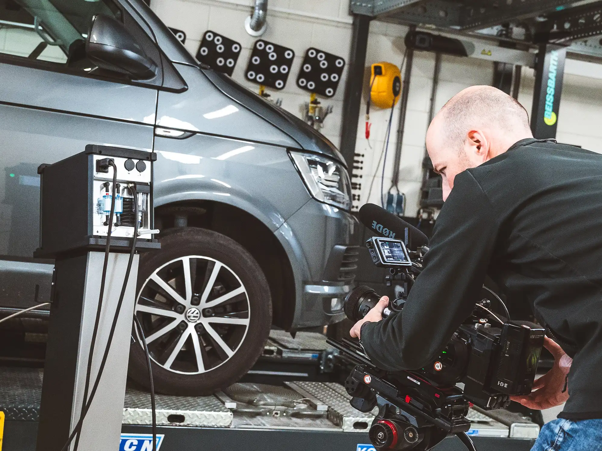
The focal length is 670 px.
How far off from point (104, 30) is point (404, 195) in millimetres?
4867

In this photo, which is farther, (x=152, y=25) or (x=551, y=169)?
(x=152, y=25)

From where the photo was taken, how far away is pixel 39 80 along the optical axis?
2.39 metres

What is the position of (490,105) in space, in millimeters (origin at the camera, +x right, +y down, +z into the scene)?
(424, -269, 1497)

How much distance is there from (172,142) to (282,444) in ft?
3.91

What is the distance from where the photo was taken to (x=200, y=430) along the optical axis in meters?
2.32

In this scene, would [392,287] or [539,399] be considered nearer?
[539,399]

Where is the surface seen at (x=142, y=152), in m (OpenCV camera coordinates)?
(-0.38, -0.18, 1.61)

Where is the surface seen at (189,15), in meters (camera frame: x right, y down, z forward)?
(-1.02, -1.93, 6.10)

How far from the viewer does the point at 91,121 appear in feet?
7.96

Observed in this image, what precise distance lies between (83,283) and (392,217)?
33.0 inches

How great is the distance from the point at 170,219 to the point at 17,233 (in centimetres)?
61

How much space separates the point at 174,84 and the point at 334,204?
0.83 m

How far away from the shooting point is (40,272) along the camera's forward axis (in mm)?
2435

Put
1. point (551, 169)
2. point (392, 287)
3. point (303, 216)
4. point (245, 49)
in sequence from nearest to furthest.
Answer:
point (551, 169) → point (303, 216) → point (392, 287) → point (245, 49)

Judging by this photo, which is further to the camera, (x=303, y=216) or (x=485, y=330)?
(x=303, y=216)

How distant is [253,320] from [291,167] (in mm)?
638

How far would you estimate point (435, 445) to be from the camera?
66.6 inches

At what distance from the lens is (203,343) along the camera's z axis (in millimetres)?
2597

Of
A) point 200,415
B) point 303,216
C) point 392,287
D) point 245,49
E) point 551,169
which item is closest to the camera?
point 551,169

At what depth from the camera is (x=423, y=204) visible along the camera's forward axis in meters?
6.73

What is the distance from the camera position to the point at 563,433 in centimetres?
123

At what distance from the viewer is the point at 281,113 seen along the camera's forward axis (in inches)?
109
